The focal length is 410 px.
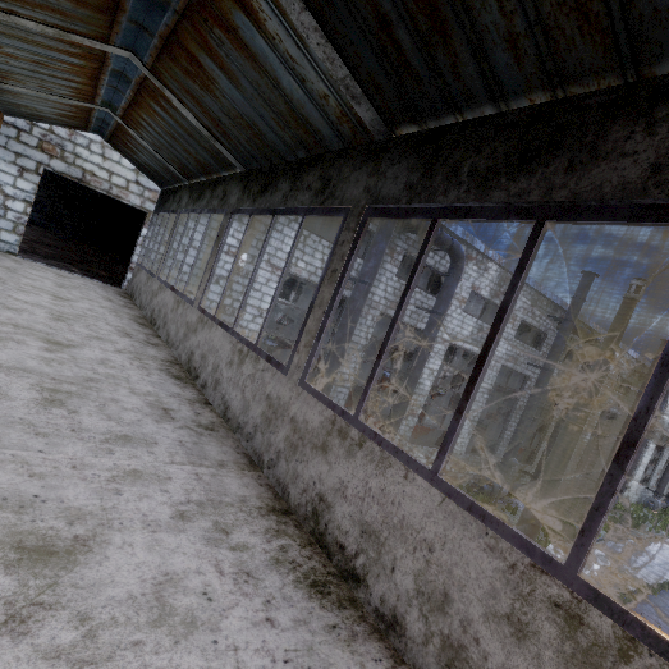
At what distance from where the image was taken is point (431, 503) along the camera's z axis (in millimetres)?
2083

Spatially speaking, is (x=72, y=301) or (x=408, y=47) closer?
(x=408, y=47)

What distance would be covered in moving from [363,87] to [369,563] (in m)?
3.16

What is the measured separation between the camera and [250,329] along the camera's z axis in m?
13.4

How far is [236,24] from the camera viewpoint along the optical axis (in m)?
3.29

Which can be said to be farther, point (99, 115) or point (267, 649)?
point (99, 115)

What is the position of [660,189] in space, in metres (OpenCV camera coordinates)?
(1.31, -0.58, 1.70)

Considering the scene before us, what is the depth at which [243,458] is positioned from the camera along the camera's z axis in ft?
11.5

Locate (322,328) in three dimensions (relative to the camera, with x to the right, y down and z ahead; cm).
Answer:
(-10, -4, 329)

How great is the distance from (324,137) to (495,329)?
2723 mm

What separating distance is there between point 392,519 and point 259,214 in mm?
3944

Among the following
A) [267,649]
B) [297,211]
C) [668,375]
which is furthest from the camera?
[297,211]

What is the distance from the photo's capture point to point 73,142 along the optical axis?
9.80 metres

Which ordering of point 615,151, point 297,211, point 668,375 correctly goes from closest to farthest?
point 668,375, point 615,151, point 297,211

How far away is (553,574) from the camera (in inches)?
62.7

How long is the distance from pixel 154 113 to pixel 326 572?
664cm

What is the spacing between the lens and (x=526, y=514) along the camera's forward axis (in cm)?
852

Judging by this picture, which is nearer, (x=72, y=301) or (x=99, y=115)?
(x=72, y=301)

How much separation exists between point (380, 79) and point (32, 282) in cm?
756

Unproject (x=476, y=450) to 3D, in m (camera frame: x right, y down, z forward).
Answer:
(9.48, 7.86, 27.43)

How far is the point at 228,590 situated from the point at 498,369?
21405 millimetres

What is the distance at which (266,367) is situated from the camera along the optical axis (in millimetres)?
3824

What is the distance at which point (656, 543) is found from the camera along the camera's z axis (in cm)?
2644
